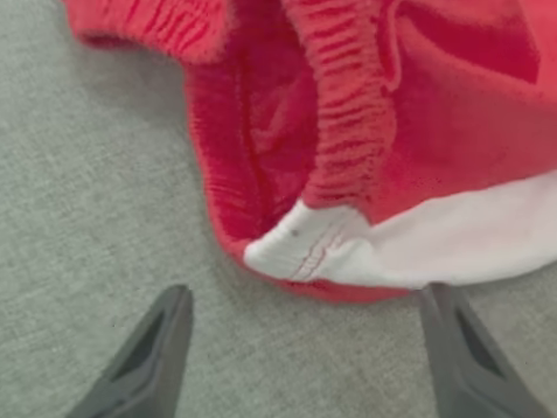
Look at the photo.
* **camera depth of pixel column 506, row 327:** 5.8 in
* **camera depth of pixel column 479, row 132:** 5.9 in
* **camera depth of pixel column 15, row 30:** 8.4 in
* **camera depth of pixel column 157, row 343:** 3.6 in
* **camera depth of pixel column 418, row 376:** 5.4 in
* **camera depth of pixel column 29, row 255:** 5.8 in
